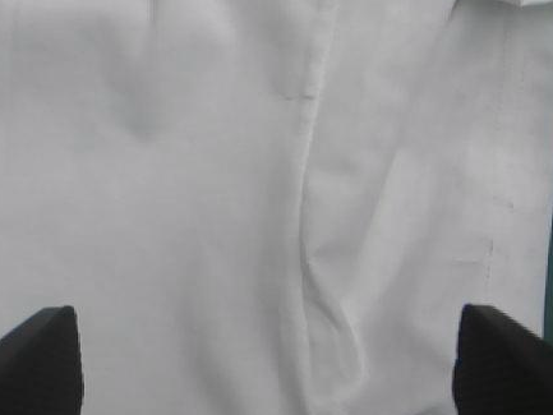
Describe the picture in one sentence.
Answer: A close view of wrinkled white fabric with a seam running down it, with two dark gripper fingertips at the lower corners.
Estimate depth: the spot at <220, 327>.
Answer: 9.1 inches
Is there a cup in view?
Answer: No, there's no cup.
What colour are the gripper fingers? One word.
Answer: Black
